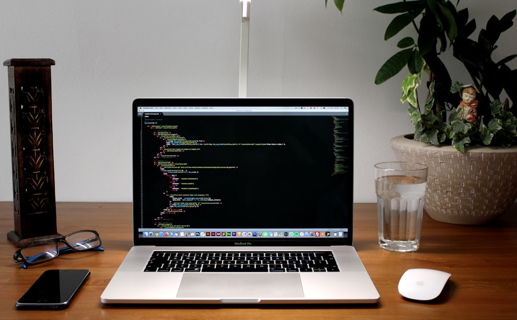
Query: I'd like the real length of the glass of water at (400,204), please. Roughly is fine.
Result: 137 mm
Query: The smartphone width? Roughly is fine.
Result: 56 mm
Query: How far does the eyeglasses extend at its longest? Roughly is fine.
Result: 138 mm
